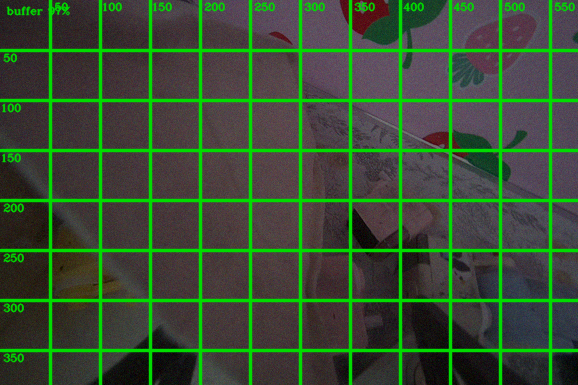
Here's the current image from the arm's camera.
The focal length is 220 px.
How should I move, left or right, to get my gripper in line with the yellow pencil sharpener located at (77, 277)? Left
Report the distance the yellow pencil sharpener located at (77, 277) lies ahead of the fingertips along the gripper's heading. About 3 inches
